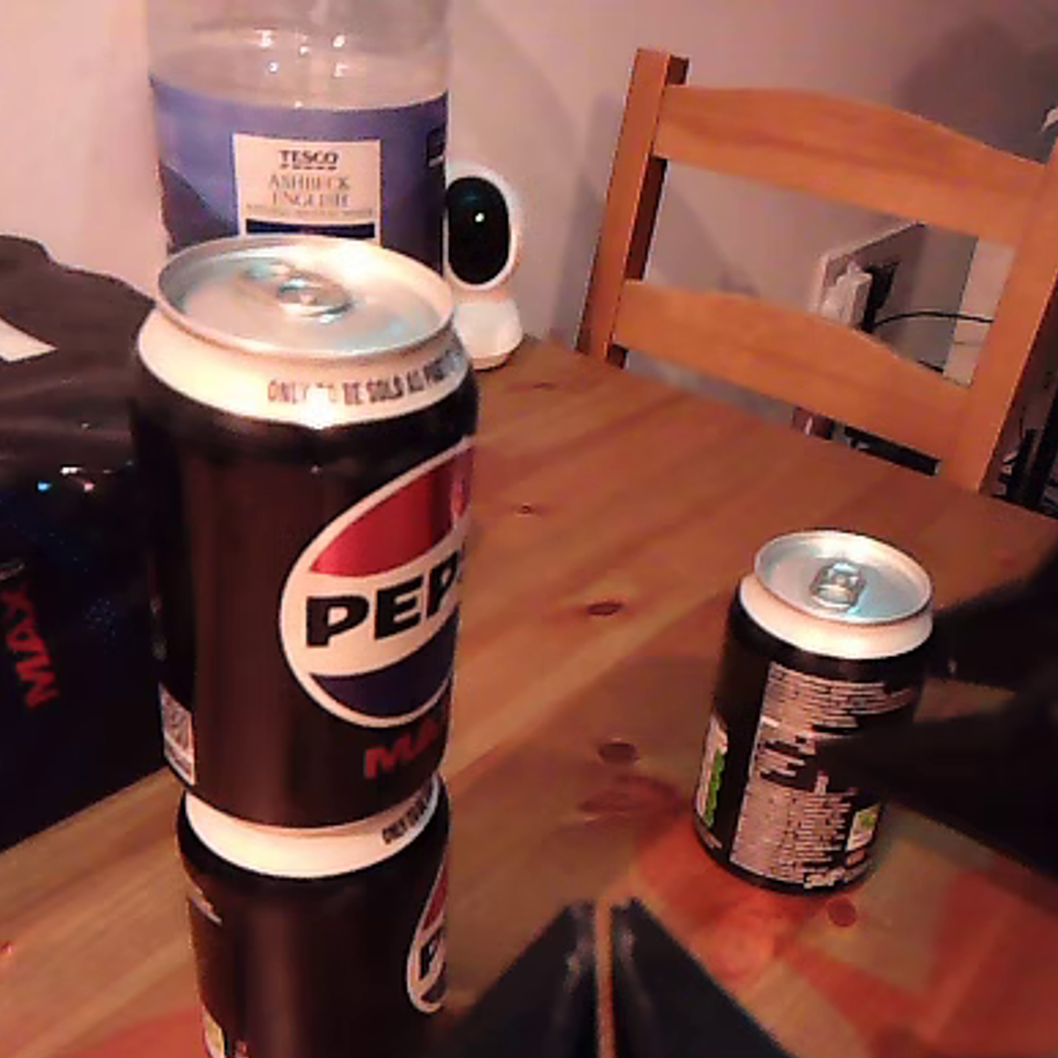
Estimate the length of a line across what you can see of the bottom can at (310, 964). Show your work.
Physical size ≈ 6.0 cm
Edges: (198, 972), (443, 956)
Size in the image = √((443 − 198)² + (972 − 956)²) = 246 px
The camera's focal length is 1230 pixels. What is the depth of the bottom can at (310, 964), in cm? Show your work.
Depth = focal length × physical size / size in the image = 1230 × 6.0 / 246 = 30.0 cm
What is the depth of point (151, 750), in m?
0.450
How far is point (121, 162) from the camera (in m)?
0.652
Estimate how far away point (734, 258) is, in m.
1.231
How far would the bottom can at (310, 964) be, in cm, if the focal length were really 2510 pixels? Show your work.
Depth = focal length × physical size / size in the image = 2510 × 6.0 / 246 = 61.2 cm
